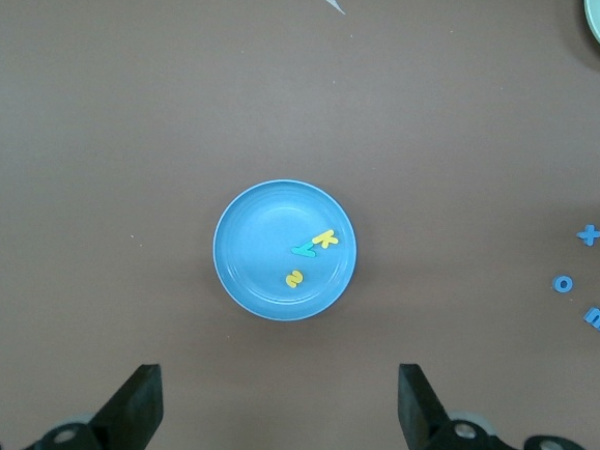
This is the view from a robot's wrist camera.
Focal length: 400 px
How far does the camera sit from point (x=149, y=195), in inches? 22.6 in
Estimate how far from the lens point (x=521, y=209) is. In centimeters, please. 56.2 cm
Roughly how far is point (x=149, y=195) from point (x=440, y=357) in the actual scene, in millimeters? 486 mm
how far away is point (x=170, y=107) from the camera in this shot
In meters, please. 0.559 m
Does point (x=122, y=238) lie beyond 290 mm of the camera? yes
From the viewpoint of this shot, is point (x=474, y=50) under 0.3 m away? no
